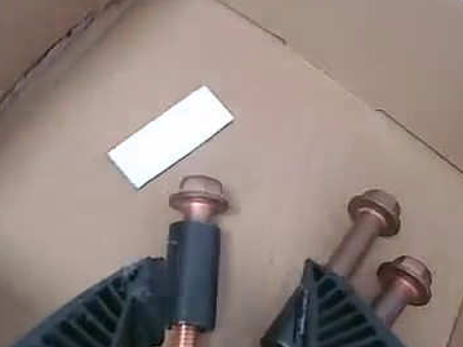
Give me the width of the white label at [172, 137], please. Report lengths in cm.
1.8 cm
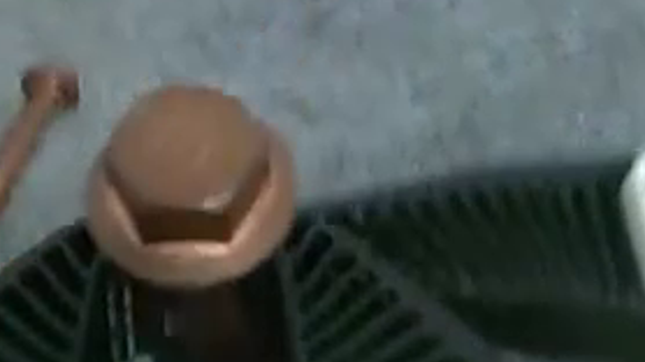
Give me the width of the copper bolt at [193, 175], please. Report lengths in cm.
2.2 cm
